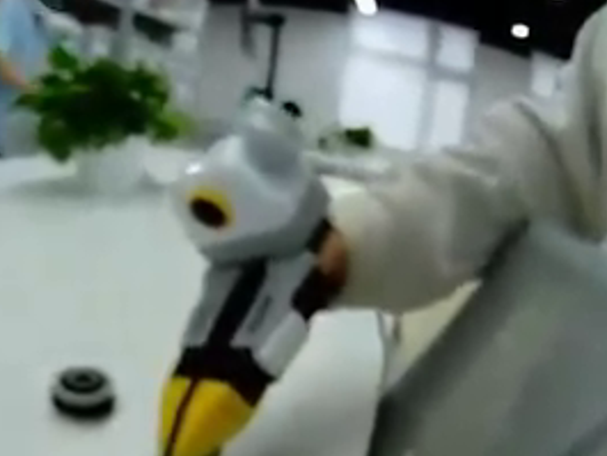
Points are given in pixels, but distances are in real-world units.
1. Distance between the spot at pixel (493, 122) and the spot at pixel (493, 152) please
My estimate is 1.5 inches.
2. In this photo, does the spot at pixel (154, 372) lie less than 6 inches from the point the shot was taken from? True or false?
false
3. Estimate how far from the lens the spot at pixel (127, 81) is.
Its depth is about 35.0 inches.
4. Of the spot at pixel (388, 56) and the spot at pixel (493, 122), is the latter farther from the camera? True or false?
false
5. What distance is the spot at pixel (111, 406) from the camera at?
The camera is 11.0 inches from the spot at pixel (111, 406).
